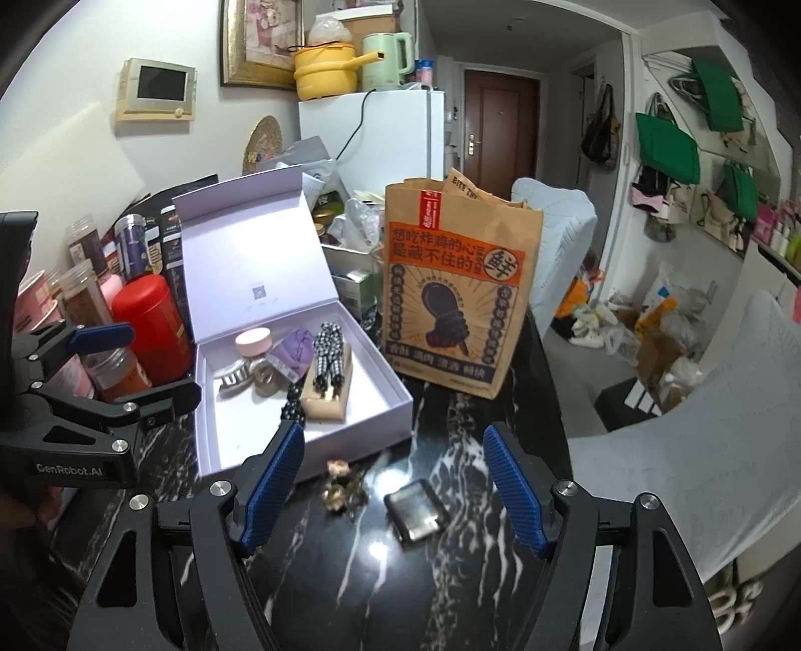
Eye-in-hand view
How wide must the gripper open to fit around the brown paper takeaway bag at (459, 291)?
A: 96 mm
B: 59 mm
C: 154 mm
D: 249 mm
C
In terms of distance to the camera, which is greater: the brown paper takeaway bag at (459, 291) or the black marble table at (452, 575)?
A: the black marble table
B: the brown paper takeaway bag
B
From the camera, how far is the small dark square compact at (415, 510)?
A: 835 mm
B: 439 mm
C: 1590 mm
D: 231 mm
D
